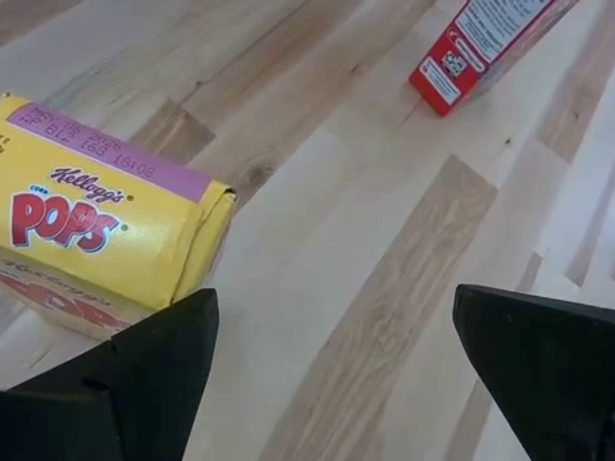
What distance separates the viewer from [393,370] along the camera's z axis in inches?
9.53

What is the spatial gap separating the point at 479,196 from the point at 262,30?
20.3cm

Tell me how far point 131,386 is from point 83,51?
0.263m

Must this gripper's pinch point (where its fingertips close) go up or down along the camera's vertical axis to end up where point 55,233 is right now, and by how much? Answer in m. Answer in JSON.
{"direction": "up", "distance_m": 0.019}

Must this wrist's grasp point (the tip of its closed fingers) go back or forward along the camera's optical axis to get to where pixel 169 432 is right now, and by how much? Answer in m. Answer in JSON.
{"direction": "back", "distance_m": 0.033}

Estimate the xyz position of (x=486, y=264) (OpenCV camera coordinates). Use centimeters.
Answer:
(12.3, 2.3, 28.8)

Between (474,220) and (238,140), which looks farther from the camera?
(474,220)

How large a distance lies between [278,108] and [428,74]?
0.117 meters

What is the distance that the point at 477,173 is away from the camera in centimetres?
31.7

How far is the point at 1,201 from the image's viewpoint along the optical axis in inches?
3.83

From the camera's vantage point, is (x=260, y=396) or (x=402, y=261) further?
(x=402, y=261)

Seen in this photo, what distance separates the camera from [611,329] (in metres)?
0.067

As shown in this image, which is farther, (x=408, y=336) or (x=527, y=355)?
(x=408, y=336)

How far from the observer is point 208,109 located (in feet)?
0.886

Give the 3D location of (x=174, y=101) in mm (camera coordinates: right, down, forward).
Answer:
(-85, -83, 265)

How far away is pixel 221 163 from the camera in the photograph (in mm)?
258

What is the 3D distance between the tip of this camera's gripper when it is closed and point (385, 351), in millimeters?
149

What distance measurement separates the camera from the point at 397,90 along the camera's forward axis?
32.4 centimetres

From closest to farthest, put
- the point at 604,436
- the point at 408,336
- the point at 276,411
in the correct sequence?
1. the point at 604,436
2. the point at 276,411
3. the point at 408,336

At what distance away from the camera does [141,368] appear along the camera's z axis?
0.220ft

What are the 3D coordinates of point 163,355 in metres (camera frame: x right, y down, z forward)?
(-0.026, 0.023, 0.074)

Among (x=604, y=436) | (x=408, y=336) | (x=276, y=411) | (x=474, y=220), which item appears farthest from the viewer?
(x=474, y=220)

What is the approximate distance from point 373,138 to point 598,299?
0.203 metres

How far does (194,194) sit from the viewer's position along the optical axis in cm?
11.4

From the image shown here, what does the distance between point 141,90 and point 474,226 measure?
9.57 inches

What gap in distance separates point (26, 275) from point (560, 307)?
0.134 m

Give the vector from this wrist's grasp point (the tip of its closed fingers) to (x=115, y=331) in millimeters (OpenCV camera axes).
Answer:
(-77, 17, 40)
